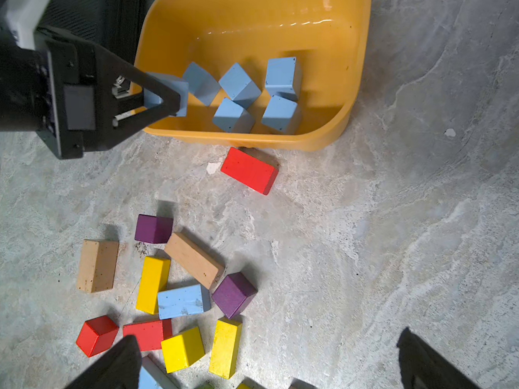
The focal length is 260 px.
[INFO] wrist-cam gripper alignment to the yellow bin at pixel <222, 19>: Left by 5 cm, up by 13 cm
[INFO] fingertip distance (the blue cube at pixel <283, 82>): 24 cm
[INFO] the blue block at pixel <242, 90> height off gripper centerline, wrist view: Up by 6 cm
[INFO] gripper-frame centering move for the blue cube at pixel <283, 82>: Right by 2 cm, up by 7 cm
